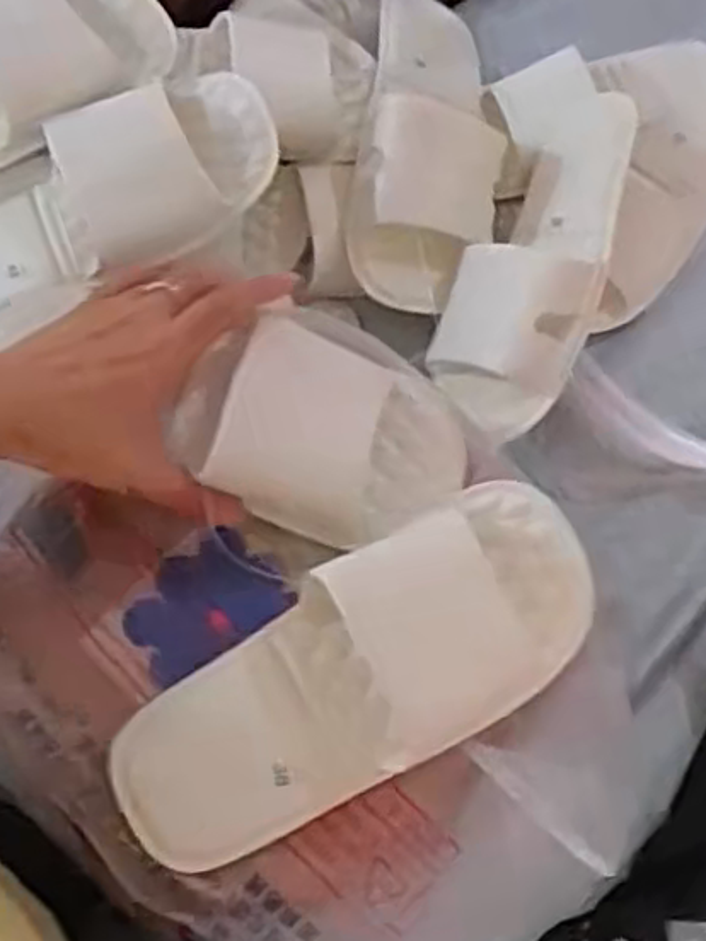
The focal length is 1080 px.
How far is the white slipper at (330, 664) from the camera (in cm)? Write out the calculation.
Edge pixels: (116, 804), (587, 554)
Real span across the view ~ 23.9 cm
Apparent span = sqrt((587 - 116)**2 + (804 - 554)**2) = 533 px
Depth = focal length * real span / apparent span = 1080 * 23.9 / 533 = 48.4 cm
